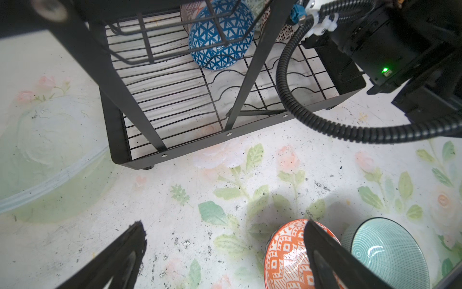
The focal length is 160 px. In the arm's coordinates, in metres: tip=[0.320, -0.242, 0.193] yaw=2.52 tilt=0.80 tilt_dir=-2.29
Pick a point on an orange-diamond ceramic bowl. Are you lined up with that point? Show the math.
Orange-diamond ceramic bowl: pixel (287, 271)
Going straight down, the gripper lands at: (213, 211)
Error right in the image: about 0.115 m
Error up in the image: about -0.080 m
Image right, in the arm's axes = (cos(yaw), sin(yaw)) = (cos(2.52), sin(2.52)) = (-0.813, 0.582)
Image up, in the arm's axes = (-sin(yaw), cos(yaw)) = (-0.582, -0.813)
Move = error right * image right + error up * image up = 0.115 * (-0.813, 0.582) + (-0.080) * (-0.582, -0.813) = (-0.047, 0.132) m
Target = tip + move = (0.320, -0.242) + (-0.047, 0.132) = (0.273, -0.110) m
Length of the move = sqrt((-0.047)^2 + 0.132^2) = 0.140 m
Lined up (within 0.02 m)? 0.140 >= 0.02, so no
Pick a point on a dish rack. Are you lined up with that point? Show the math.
Dish rack: pixel (175, 106)
Going straight down, the gripper lands at: (213, 211)
Error right in the image: about -0.072 m
Error up in the image: about 0.170 m
Image right, in the arm's axes = (cos(yaw), sin(yaw)) = (cos(2.52), sin(2.52)) = (-0.813, 0.582)
Image up, in the arm's axes = (-sin(yaw), cos(yaw)) = (-0.582, -0.813)
Move = error right * image right + error up * image up = -0.072 * (-0.813, 0.582) + 0.170 * (-0.582, -0.813) = (-0.040, -0.180) m
Target = tip + move = (0.320, -0.242) + (-0.040, -0.180) = (0.280, -0.422) m
Length of the move = sqrt((-0.040)^2 + (-0.180)^2) = 0.184 m
Lined up (within 0.02 m)? 0.184 >= 0.02, so no
